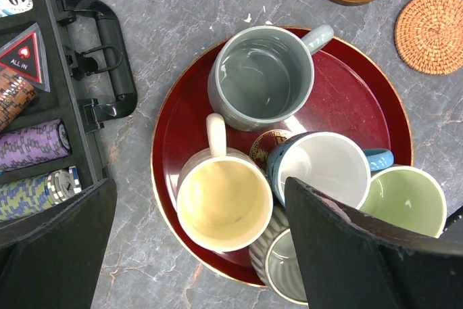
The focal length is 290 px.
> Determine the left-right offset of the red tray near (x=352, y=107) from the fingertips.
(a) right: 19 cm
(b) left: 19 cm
a
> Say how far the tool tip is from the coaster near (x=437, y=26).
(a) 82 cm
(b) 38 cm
b
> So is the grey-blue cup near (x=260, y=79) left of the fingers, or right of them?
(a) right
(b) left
a
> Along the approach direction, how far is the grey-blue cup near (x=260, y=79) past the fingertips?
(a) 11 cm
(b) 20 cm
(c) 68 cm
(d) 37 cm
b
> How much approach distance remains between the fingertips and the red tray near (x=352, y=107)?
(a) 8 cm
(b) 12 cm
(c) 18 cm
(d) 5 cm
c
